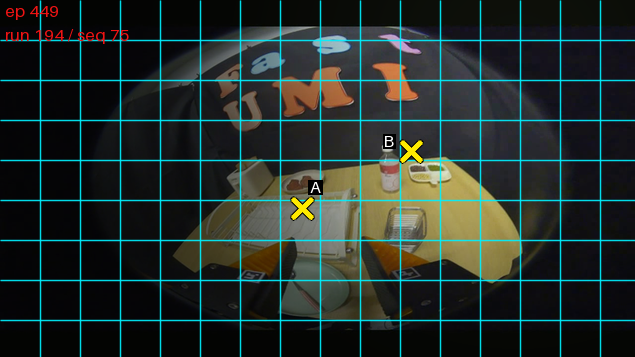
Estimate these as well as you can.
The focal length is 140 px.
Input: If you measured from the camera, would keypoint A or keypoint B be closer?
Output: keypoint A
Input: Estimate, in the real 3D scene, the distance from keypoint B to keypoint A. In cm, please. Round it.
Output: about 56 cm
